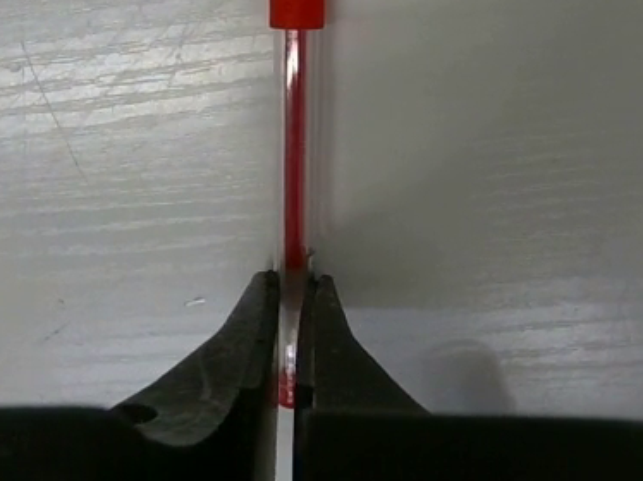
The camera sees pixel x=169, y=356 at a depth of 16 cm.
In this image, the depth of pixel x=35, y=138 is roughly 14 cm.
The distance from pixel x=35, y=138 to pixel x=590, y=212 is 12 cm.
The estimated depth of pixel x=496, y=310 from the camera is 15 cm.
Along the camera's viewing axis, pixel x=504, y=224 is 14 cm out.
